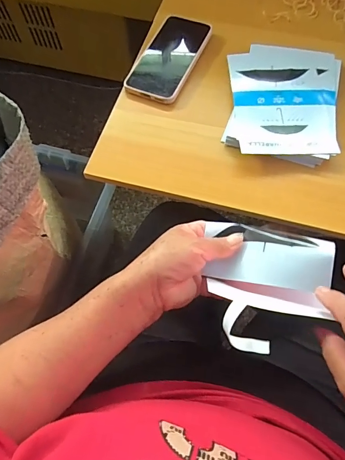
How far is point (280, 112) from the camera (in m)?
0.452
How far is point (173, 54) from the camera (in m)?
0.491
